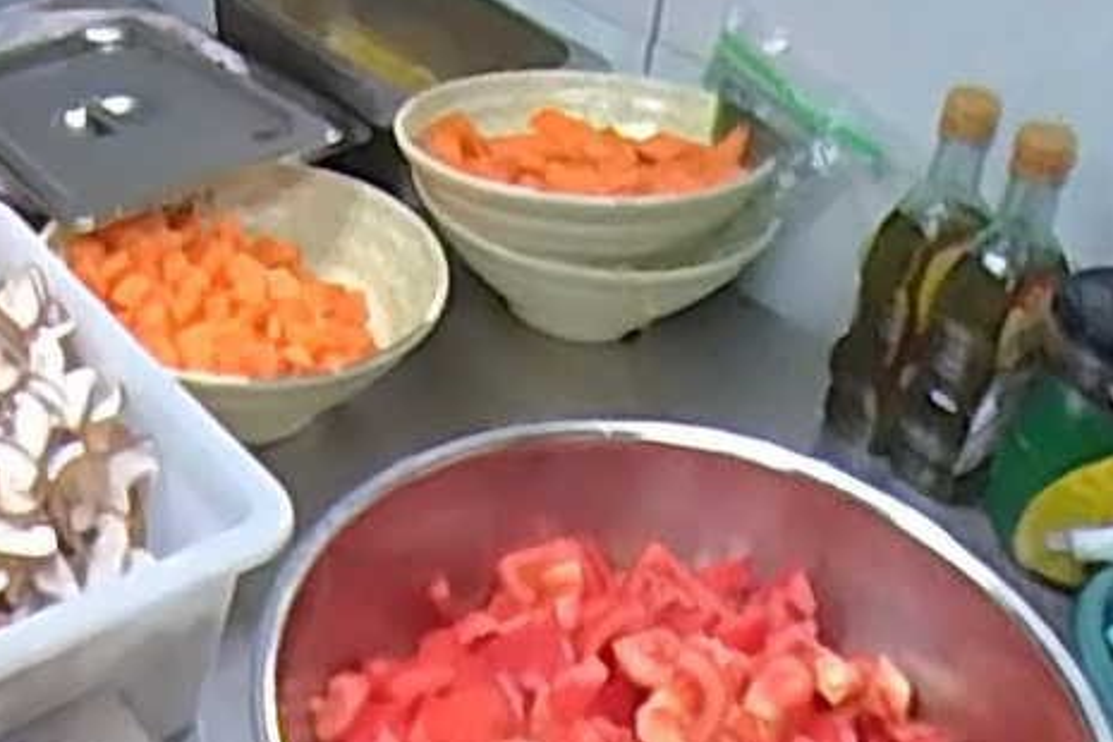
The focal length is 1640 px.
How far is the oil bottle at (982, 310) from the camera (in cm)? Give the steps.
Opposite edges: (1069, 126), (914, 488)
Actual span ≈ 21.2 cm
Span in pixels = √((1069 − 914)² + (488 − 126)²) = 394 px
Depth = focal length × actual span / span in pixels = 1640 × 21.2 / 394 = 88.2 cm
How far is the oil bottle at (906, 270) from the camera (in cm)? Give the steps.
Opposite edges: (993, 91), (829, 444)
Actual span ≈ 22.0 cm
Span in pixels = √((993 − 829)² + (444 − 91)²) = 389 px
Depth = focal length × actual span / span in pixels = 1640 × 22.0 / 389 = 92.8 cm
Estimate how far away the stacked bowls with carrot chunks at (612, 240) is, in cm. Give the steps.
Opposite edges: (421, 205), (779, 208)
Actual span ≈ 22.7 cm
Span in pixels = √((779 − 421)² + (208 − 205)²) = 358 px
Depth = focal length × actual span / span in pixels = 1640 × 22.7 / 358 = 104.0 cm
